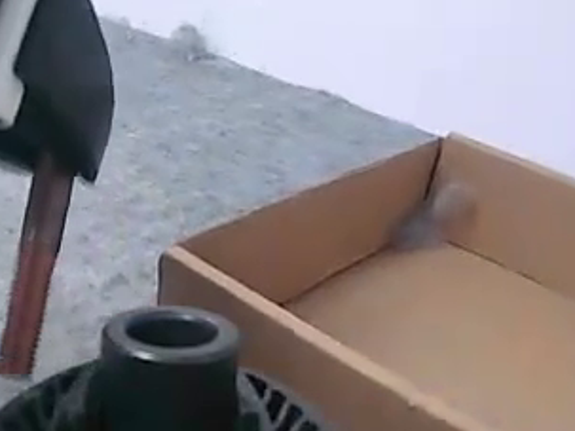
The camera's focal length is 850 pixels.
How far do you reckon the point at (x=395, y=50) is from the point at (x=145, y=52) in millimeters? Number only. 154
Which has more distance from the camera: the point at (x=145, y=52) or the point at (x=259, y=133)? point at (x=145, y=52)
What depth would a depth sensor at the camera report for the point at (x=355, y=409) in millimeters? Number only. 186
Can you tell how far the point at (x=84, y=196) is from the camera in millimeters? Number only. 329
